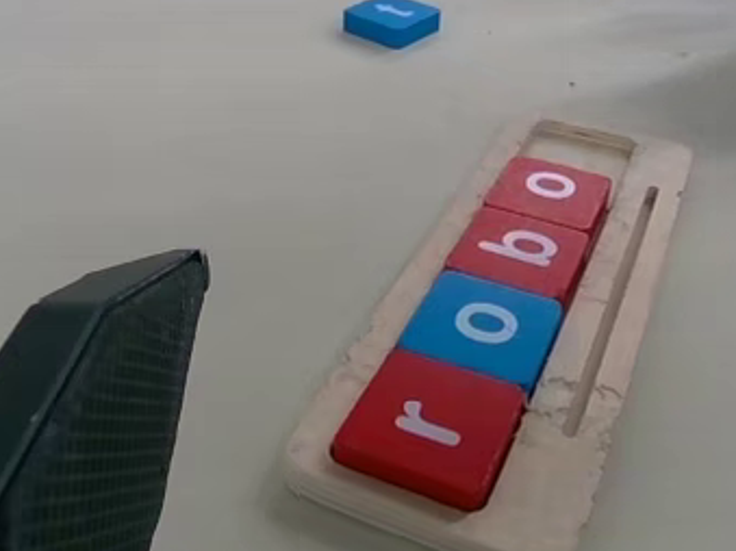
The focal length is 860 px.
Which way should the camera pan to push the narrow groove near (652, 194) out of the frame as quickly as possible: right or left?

left

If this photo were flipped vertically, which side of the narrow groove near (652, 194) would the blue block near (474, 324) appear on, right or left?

left

